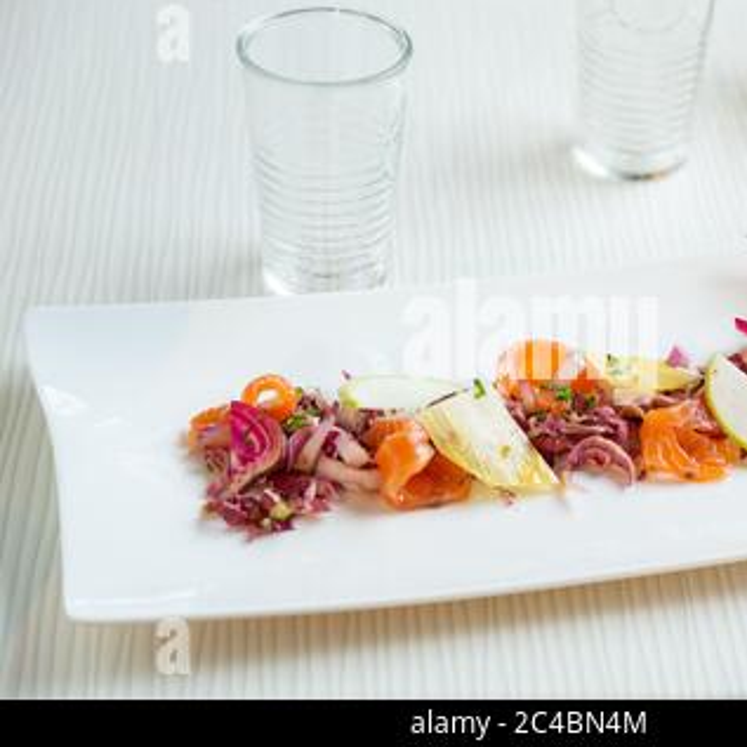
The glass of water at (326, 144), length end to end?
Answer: 116 mm
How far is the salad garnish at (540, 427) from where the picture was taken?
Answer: 915 mm
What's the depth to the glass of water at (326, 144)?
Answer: 987 mm
